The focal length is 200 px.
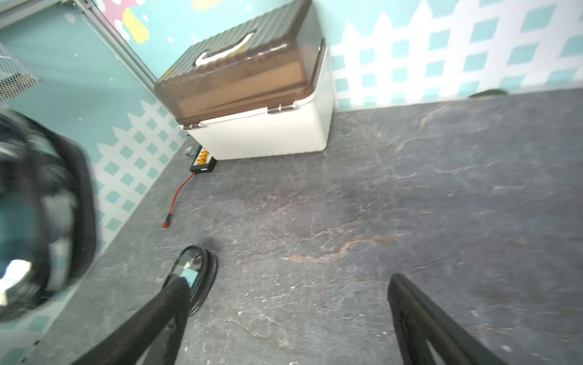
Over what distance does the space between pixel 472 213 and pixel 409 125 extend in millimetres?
184

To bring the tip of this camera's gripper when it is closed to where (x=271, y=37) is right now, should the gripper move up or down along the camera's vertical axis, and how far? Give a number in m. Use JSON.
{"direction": "up", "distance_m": 0.244}

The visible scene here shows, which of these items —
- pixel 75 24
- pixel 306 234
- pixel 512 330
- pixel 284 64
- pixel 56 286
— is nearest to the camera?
pixel 56 286

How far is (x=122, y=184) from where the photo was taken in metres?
0.637

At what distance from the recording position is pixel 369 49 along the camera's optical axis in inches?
16.14

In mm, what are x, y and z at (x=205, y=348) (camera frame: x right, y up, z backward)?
(-120, -236, -301)

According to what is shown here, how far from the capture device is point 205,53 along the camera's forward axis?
409 millimetres

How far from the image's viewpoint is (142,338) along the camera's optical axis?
0.220 feet

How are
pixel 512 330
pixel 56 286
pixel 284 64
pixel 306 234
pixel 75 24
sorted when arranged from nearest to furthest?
pixel 56 286 → pixel 512 330 → pixel 284 64 → pixel 306 234 → pixel 75 24

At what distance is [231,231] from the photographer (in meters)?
0.409

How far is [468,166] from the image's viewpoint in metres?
0.308

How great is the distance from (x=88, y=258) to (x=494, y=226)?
404 mm

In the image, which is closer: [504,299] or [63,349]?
[504,299]

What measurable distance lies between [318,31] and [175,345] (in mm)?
449

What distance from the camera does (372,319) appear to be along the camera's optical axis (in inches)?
9.76

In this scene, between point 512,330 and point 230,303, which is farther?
point 230,303

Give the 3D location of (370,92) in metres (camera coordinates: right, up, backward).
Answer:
(0.197, 0.183, -0.475)

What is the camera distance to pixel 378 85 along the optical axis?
456 millimetres

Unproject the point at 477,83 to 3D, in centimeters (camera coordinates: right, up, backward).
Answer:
(37.0, 16.8, -39.2)

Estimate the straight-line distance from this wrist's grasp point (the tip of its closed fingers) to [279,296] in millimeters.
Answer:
238

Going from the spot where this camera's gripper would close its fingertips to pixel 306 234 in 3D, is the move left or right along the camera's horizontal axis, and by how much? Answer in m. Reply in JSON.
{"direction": "right", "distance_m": 0.034}

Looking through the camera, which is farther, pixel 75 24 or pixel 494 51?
pixel 75 24

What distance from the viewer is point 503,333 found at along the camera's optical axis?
0.204 meters

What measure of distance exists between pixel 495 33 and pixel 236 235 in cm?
55.1

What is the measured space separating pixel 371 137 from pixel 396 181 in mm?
110

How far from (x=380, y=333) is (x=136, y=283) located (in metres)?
0.466

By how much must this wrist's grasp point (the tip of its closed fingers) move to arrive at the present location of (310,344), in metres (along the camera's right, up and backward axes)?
(0.029, -0.146, -0.162)
